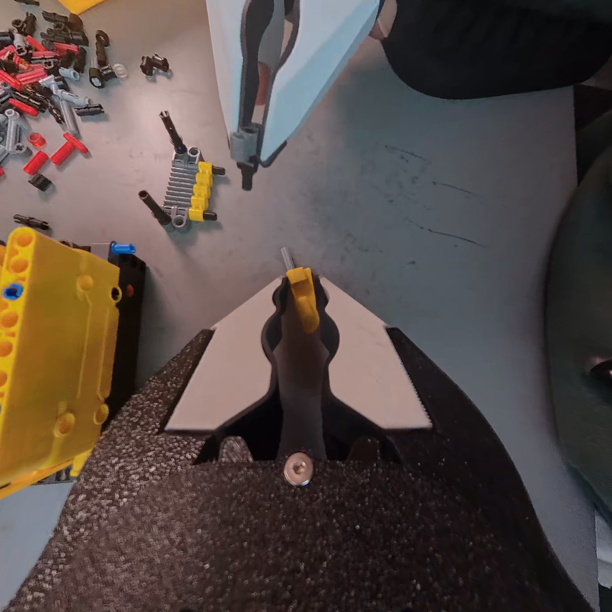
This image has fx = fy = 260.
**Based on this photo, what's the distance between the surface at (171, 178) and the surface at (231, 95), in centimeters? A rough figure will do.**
roughly 8 centimeters

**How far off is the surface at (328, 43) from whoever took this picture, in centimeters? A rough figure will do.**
roughly 9 centimeters

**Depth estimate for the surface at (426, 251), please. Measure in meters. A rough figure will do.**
roughly 0.17 meters

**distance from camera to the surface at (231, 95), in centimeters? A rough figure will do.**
roughly 10 centimeters

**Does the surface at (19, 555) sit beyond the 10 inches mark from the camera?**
no

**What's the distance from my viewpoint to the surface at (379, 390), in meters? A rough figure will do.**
roughly 0.07 meters

